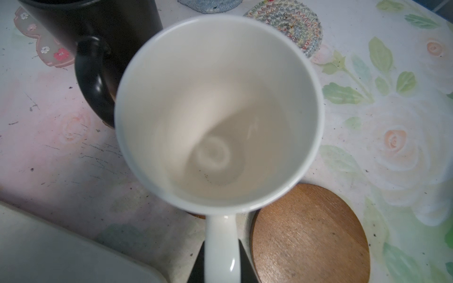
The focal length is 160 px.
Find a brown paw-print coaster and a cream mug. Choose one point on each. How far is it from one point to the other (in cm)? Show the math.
Brown paw-print coaster: pixel (309, 244), depth ~ 14.7 cm
Cream mug: pixel (253, 79), depth ~ 8.0 cm
Offset in the image plane ~ 13.2 cm
Depth offset = 14.7 - 8.0 = 6.7 cm
Total distance = sqrt(offset in the image plane**2 + depth offset**2) = sqrt(13.2**2 + 6.7**2) = 14.8 cm
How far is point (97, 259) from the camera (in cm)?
14.6
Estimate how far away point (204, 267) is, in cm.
6.7
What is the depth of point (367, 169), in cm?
17.5
